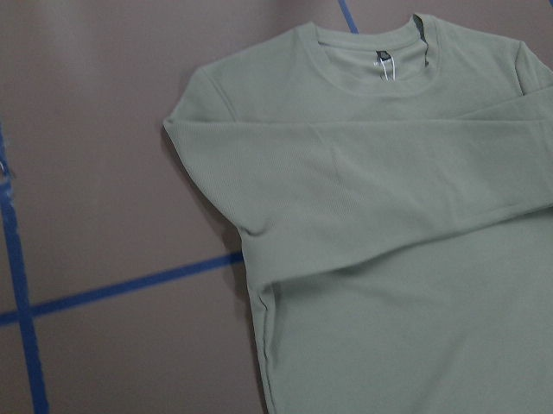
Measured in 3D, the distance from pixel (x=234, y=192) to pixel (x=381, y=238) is 6.1 in.
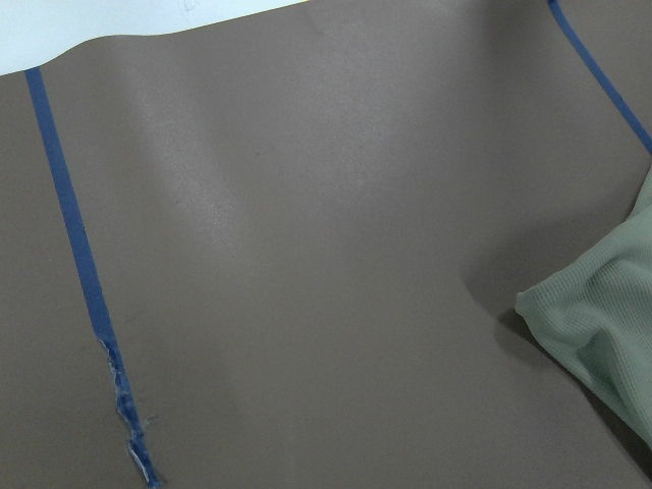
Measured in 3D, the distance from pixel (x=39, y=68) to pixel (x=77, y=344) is 7.7 in.
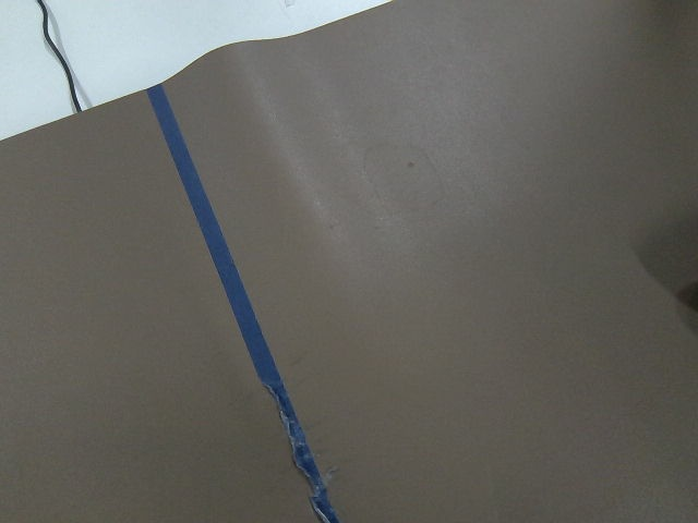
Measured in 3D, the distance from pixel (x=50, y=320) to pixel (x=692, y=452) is 13.1 in.
